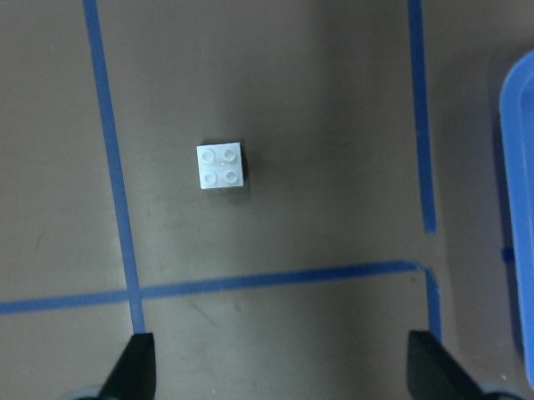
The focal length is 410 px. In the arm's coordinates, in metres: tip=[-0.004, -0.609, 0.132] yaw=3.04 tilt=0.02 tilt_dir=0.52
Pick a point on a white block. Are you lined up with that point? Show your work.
White block: at (219, 163)
Where the gripper would land: (271, 241)
Error right in the image ≈ -0.037 m
Error up in the image ≈ 0.059 m
Image right, in the arm's axes = (cos(yaw), sin(yaw)) = (cos(3.04), sin(3.04)) = (-0.995, 0.101)
Image up, in the arm's axes = (-sin(yaw), cos(yaw)) = (-0.101, -0.995)
Move = error right · image right + error up · image up = -0.037 · (-0.995, 0.101) + 0.059 · (-0.101, -0.995) = (0.031, -0.062) m
Goal = tip + move = (-0.004, -0.609) + (0.031, -0.062) = (0.027, -0.671) m
Distance to move = √(0.031² + (-0.062)²) = 0.069 m
Lined up (within 0.02 m)? 0.069 ≥ 0.02, so no
